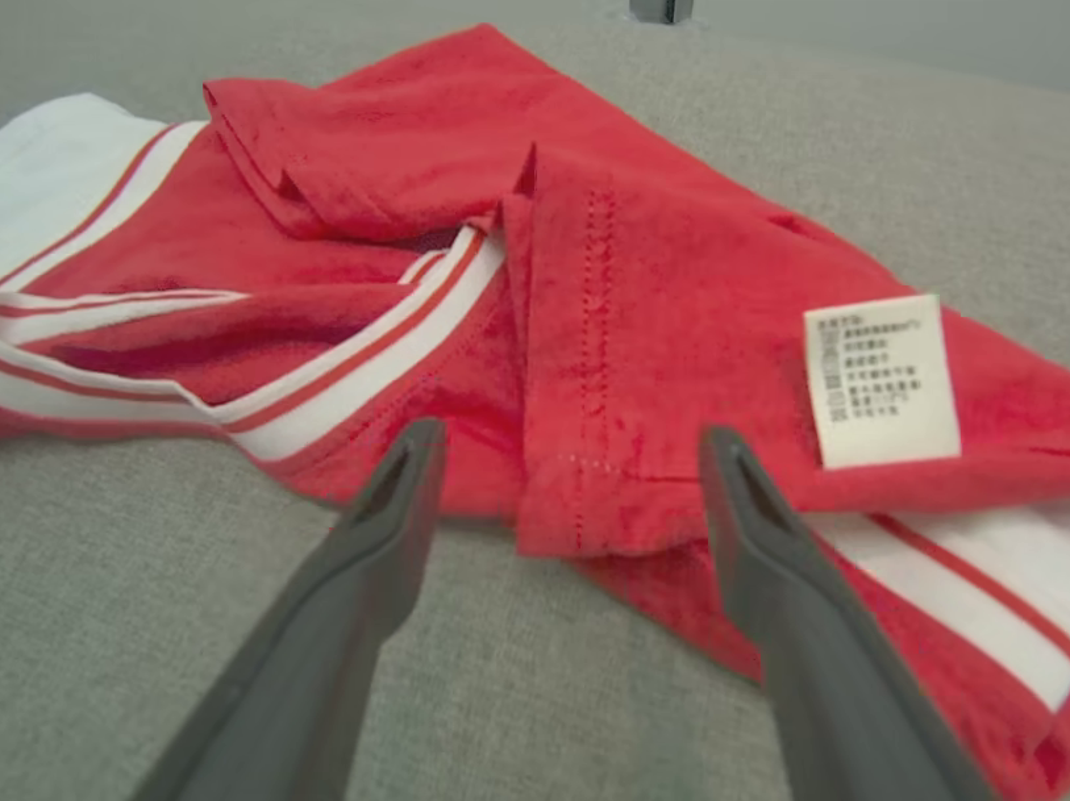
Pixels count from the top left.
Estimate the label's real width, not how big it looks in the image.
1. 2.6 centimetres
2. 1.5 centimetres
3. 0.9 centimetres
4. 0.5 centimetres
1. 2.6 centimetres
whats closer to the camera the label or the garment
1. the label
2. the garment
1. the label
